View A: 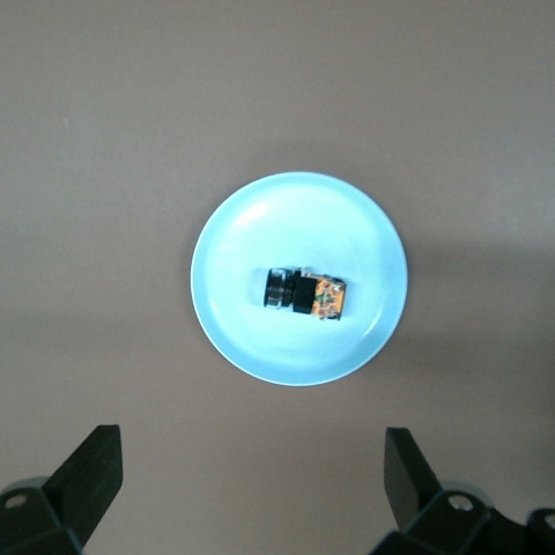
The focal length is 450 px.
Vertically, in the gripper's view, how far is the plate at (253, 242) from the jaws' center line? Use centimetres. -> 7.7 cm up in the tool frame.
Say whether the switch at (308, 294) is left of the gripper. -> Nope.
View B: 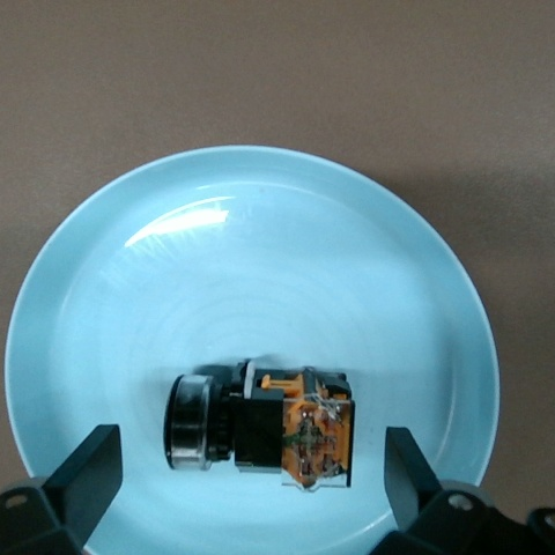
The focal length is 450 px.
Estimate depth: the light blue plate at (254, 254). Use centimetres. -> 16.8 cm or so.
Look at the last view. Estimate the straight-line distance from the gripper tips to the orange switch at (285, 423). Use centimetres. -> 2.0 cm away.
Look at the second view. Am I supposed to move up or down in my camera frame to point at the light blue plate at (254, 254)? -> Shift up.
